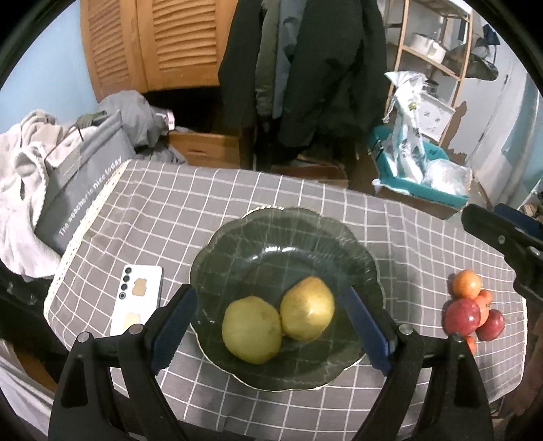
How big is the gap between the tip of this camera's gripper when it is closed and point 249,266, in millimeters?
166

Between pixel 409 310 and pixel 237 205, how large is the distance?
1.071 feet

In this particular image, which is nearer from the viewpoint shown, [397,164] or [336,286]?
[336,286]

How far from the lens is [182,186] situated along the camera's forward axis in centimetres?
36.3

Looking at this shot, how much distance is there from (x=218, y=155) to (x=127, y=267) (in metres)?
0.622

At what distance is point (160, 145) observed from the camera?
0.703m

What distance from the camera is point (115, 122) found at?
1.070ft

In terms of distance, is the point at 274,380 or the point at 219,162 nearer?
the point at 274,380

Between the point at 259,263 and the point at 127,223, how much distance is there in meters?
0.252

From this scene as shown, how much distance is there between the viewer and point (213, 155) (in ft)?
2.584

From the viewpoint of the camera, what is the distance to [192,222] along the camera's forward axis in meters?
0.337

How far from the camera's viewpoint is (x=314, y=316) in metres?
0.212

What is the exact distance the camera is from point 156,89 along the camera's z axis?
56.3 cm

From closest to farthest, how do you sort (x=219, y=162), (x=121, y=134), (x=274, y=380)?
(x=274, y=380) < (x=121, y=134) < (x=219, y=162)

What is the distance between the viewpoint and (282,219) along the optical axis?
305 millimetres

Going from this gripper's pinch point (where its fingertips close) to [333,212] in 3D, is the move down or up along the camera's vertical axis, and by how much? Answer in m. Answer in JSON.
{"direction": "up", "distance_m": 0.062}

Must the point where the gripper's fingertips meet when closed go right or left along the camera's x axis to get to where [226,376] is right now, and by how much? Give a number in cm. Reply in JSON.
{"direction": "left", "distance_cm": 5.3}

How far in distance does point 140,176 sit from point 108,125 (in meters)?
0.154

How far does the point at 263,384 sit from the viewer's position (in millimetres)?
174

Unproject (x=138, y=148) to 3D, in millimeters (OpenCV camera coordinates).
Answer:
(-474, -290, 601)

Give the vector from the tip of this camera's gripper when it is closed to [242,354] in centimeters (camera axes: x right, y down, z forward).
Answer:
(-3.0, 10.1, 6.3)

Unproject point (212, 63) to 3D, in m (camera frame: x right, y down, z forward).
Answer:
(-0.180, -0.514, 0.476)

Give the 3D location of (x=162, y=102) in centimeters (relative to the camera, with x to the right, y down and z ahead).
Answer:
(-47.2, -55.5, 69.8)

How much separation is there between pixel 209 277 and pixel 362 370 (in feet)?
0.788

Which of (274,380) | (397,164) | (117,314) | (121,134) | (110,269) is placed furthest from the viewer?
(397,164)

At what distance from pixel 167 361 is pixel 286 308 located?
0.175 meters
